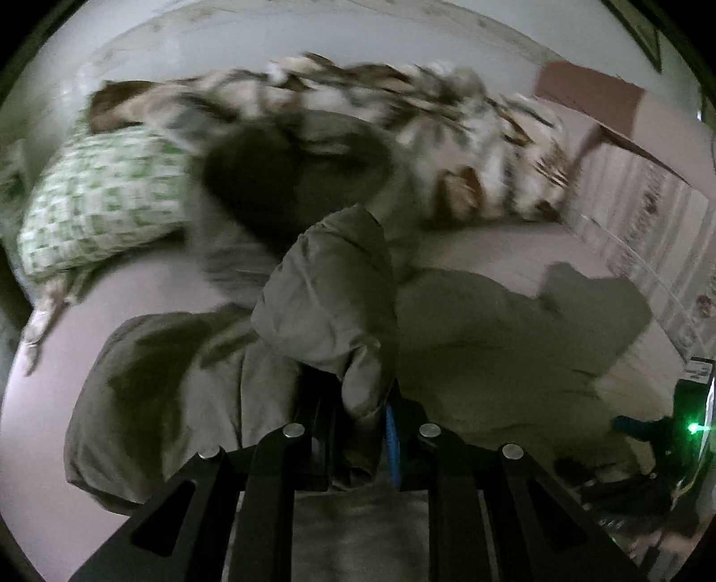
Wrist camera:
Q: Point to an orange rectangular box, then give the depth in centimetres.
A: This image doesn't seem to have an orange rectangular box in it.
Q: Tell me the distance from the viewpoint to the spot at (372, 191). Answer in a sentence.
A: The spot at (372, 191) sits about 31 cm away.
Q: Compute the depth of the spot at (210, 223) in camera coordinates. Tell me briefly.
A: About 25 cm from the camera.
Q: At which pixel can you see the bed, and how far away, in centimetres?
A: (134, 287), 33 cm
